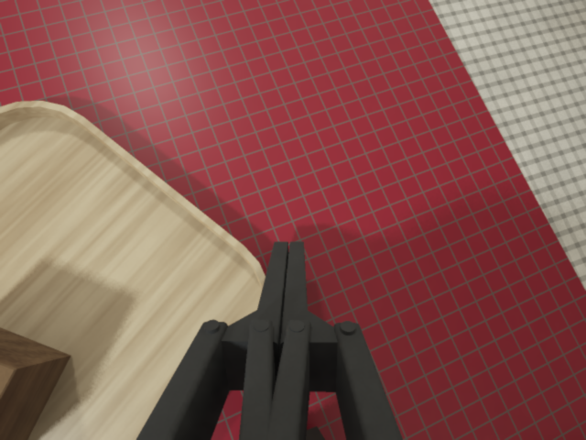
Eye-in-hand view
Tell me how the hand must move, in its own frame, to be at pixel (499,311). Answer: right: 4 inches, down: 1 inch, forward: 0 inches
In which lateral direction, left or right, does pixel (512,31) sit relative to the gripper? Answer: right
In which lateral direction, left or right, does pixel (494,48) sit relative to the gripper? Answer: right
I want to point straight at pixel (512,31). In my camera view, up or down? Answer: up
